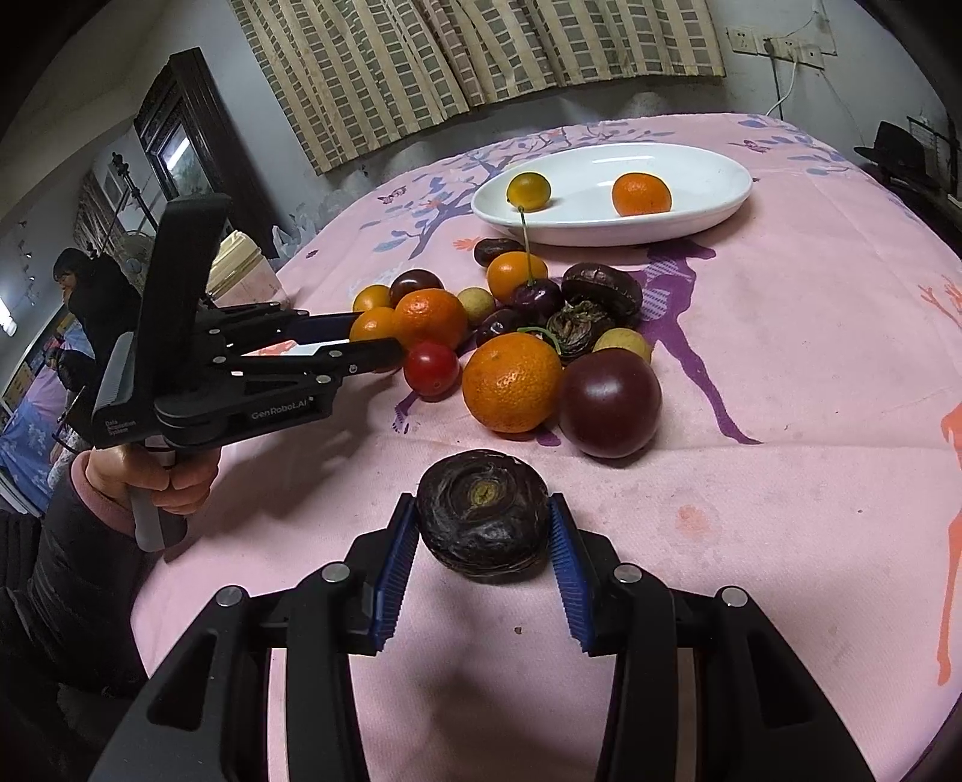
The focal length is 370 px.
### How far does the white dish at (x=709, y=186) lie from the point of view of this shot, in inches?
9.9

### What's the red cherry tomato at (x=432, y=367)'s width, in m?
0.029

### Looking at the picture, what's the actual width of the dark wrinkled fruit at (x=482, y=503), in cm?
4.0

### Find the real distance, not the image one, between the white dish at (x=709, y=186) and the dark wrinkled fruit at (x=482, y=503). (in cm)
34.7

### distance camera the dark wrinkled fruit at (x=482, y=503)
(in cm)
10.9

